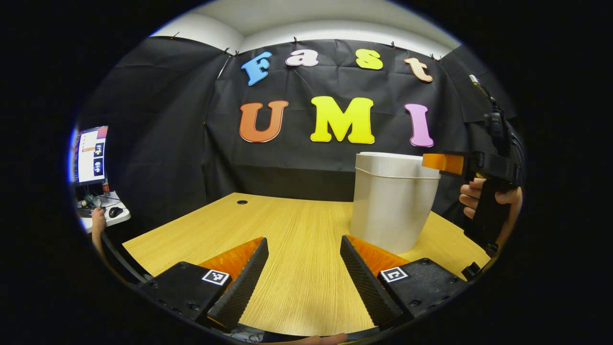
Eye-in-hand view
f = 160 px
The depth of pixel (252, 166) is 0.792 m.
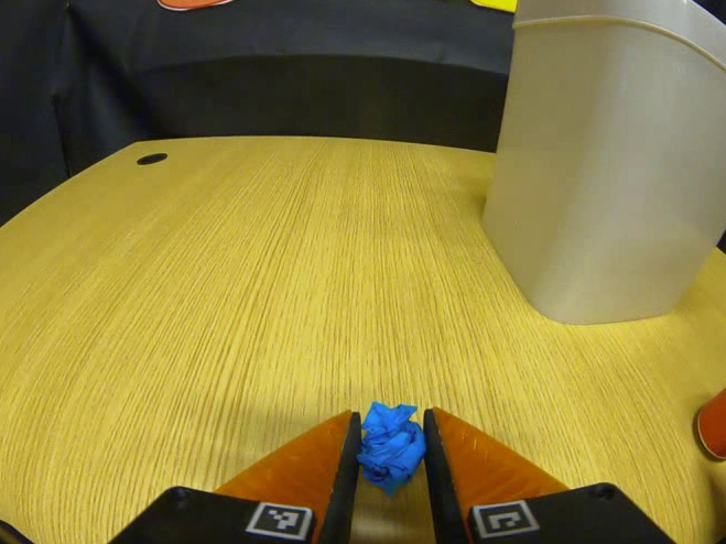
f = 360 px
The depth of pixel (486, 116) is 0.673 m.
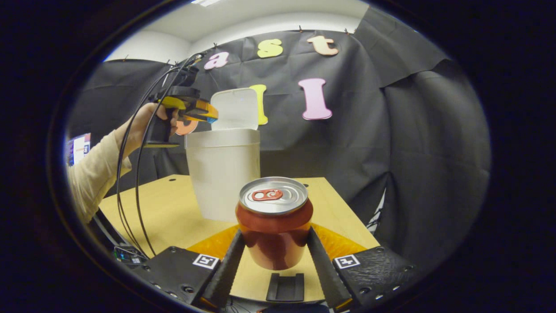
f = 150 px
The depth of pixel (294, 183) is 0.120 m.
